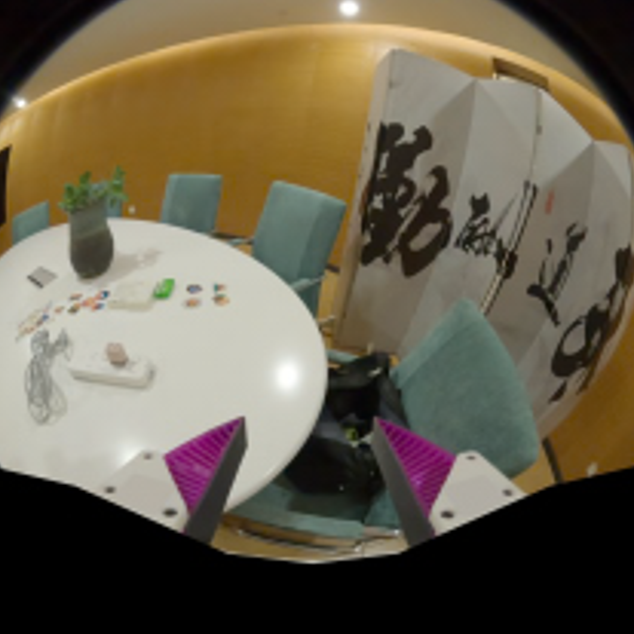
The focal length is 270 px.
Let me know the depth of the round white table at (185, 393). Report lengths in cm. 47.0
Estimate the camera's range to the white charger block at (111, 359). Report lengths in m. 0.425
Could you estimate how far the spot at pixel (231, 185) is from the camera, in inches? 99.2
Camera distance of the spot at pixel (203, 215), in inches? 59.0
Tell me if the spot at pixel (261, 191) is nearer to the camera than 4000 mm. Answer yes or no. yes
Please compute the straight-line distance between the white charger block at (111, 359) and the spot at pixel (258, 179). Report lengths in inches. 98.9
